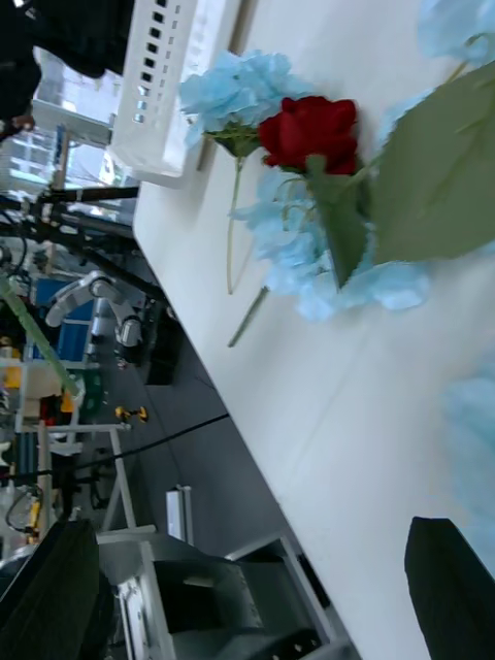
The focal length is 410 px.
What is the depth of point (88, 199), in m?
1.36
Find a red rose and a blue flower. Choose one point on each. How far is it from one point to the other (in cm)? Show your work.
Red rose: pixel (301, 129), depth ≈ 33.8 cm
Blue flower: pixel (253, 88), depth ≈ 38.5 cm
Gap across the image ≈ 7.5 cm
Depth gap = 38.5 - 33.8 = 4.7 cm
Straight-line distance = sqrt(gap across the image^2 + depth gap^2) = sqrt(7.5^2 + 4.7^2) = 8.9 cm
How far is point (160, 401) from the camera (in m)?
3.02
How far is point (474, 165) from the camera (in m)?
0.21
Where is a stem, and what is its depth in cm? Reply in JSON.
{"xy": [255, 310], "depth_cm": 50.4}
